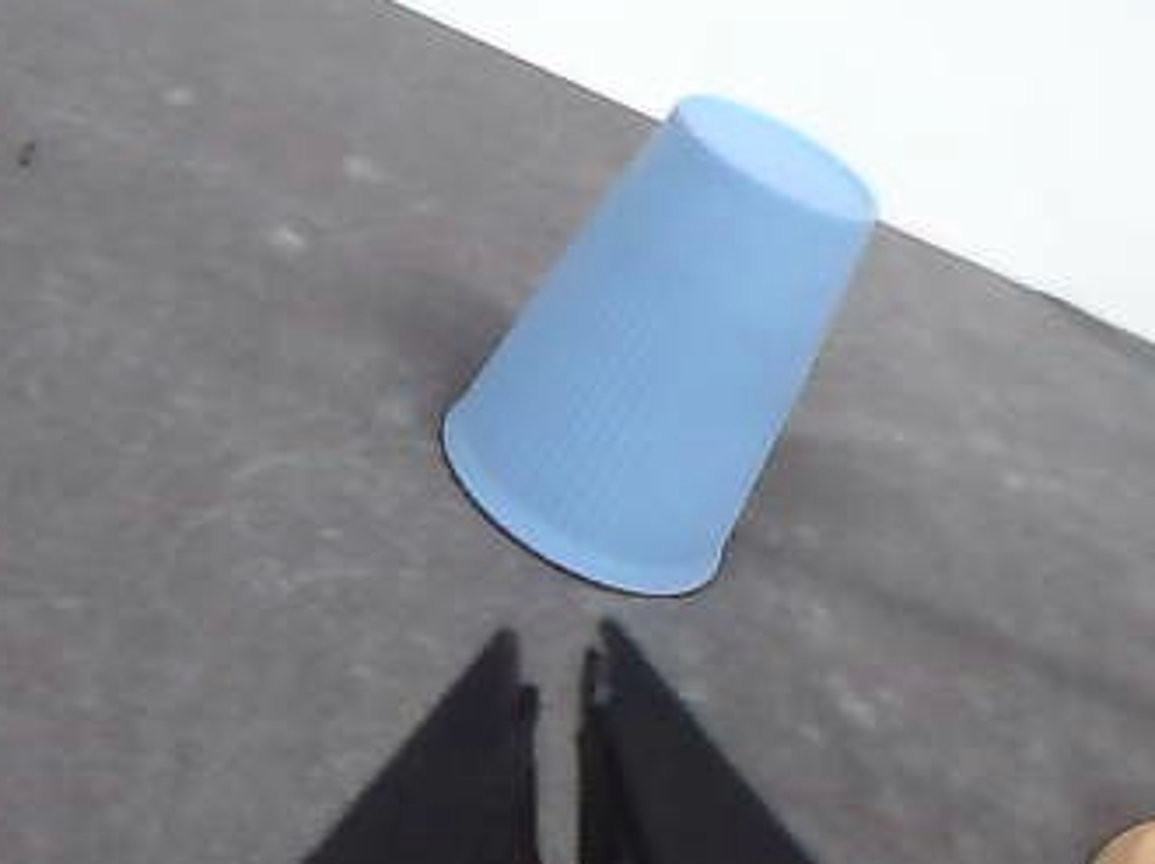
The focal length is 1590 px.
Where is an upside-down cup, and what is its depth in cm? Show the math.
Pixel: (652, 348)
Opposite edges: (547, 562), (769, 118)
Span in pixels = √((769 − 547)² + (562 − 118)²) = 496 px
True span ≈ 12.5 cm
Depth = focal length × true span ÷ span in pixels = 1590 × 12.5 ÷ 496 = 40.1 cm
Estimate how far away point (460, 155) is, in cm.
60.2
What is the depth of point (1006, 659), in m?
0.47
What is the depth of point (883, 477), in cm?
53.3
